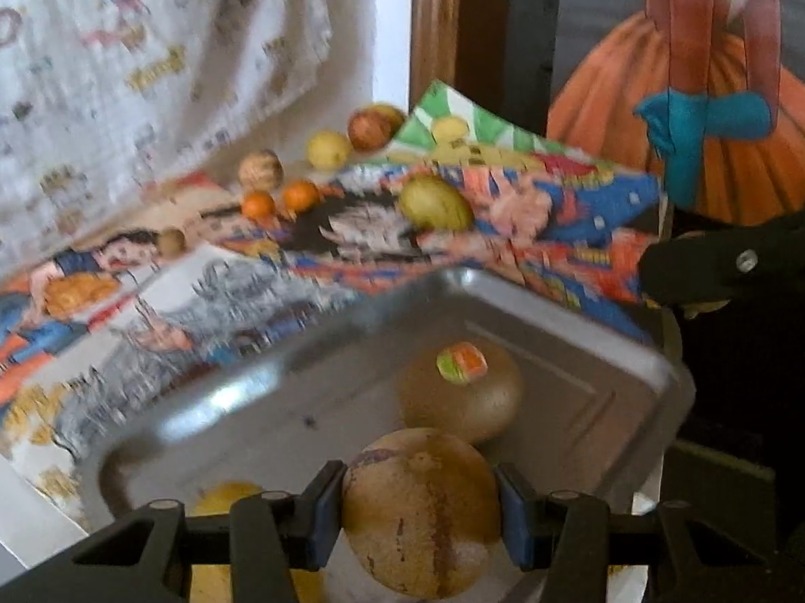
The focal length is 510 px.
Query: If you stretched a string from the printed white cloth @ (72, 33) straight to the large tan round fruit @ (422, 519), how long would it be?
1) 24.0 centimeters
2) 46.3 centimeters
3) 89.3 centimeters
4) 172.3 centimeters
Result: 2
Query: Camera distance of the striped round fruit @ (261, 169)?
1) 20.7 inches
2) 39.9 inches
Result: 1
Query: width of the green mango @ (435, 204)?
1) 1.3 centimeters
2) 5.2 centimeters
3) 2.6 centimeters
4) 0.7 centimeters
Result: 2
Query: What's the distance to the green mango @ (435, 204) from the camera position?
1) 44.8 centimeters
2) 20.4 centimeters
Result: 1
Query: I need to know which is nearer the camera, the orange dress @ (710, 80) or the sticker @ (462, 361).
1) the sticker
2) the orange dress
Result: 1
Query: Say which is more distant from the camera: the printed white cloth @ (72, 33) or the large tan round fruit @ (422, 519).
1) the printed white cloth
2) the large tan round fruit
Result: 1
